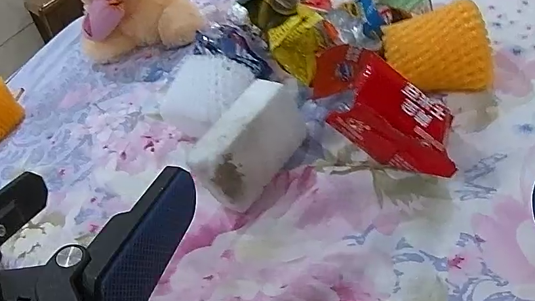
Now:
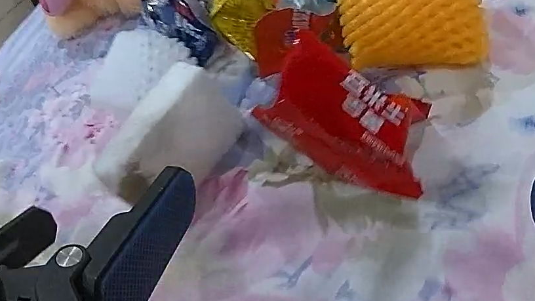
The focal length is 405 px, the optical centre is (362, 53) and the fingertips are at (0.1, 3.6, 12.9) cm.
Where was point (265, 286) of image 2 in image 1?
[338, 247]
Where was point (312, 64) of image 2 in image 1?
[381, 78]
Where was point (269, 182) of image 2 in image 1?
[335, 172]
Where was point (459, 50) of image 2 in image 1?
[473, 78]
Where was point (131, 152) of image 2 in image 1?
[227, 145]
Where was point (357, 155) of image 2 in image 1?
[411, 143]
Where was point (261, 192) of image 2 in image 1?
[330, 179]
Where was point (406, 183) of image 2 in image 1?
[444, 164]
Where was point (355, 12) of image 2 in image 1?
[396, 48]
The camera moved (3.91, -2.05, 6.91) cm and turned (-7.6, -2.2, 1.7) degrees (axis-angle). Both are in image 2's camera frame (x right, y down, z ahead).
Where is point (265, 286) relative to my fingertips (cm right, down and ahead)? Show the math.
Match in image 1: (338, 247)
Lens distortion: too large to triangulate
Depth by eye ≈ 15.0 cm
Right of the camera ≈ -4.2 cm
Down from the camera ≈ 10.0 cm
Offset = (right, down, depth) - fingertips = (-4.2, 10.0, 15.0) - (0.1, 3.6, 12.9) = (-4.3, 6.4, 2.1) cm
Between the fingers? no
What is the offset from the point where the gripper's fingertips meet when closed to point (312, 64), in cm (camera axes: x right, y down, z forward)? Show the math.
Match in image 1: (381, 78)
Lens distortion: small
With the camera's turn undone = (381, 78) rotated by (7.6, 2.2, -1.7) degrees = (397, 23)
Disparity in x = 397 - 312 = 85 px
Pixels from centre = 397 - 362 = 35 px
Depth = (focal length * move right - pixels from centre * move ahead) / disparity = (405 * 3.91 - 35 * 6.91) / 85 = (1583.55 - 241.85) / 85 = 1341.7 / 85 = 15.8 cm
Right of the camera = (x - centre x) * depth / focal length = (312 - 362) * 15.8 / 405 = -2.0 cm
Down from the camera = (y - centre y) * depth / focal length = (64 - 53) * 15.8 / 405 = 0.4 cm
Offset = (right, down, depth) - fingertips = (-2.0, 0.4, 15.8) - (0.1, 3.6, 12.9) = (-2.1, -3.2, 2.9) cm
Between the fingers? no
